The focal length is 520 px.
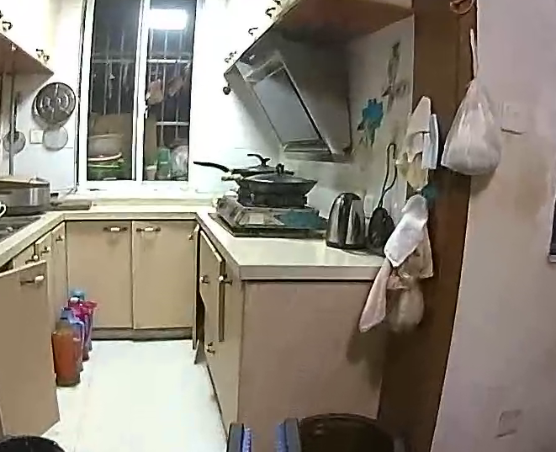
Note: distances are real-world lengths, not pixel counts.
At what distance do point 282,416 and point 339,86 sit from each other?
137.7cm

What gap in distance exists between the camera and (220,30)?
3327 mm

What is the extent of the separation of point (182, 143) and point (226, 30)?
821 mm

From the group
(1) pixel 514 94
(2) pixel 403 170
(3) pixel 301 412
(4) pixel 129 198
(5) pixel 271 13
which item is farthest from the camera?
(4) pixel 129 198

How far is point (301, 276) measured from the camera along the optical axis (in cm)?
159.6

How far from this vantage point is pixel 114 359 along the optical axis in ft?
8.723

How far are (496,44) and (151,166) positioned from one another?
255.2 centimetres

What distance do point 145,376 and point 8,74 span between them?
2.028m

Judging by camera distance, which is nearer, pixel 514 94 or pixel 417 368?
pixel 514 94

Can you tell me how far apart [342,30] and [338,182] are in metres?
0.664

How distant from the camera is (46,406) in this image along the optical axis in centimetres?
176.8

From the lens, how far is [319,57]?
2.158m

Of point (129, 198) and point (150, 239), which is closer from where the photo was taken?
point (150, 239)

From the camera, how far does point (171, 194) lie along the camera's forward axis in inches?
129.78

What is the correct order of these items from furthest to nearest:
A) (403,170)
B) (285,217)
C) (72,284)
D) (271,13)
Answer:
(72,284), (285,217), (271,13), (403,170)

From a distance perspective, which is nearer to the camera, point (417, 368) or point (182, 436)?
point (417, 368)

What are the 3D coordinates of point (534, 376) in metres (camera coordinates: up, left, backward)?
(-0.486, -0.884, -1.565)

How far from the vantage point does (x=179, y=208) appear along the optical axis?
3.012 metres

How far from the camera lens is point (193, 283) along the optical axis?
297.5cm

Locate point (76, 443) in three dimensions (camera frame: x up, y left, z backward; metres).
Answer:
(-0.841, 0.803, -1.811)

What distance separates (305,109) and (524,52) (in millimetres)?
975

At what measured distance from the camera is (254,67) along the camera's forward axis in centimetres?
256.5

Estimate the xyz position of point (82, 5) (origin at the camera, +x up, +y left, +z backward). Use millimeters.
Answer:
(1500, 1263, -3053)
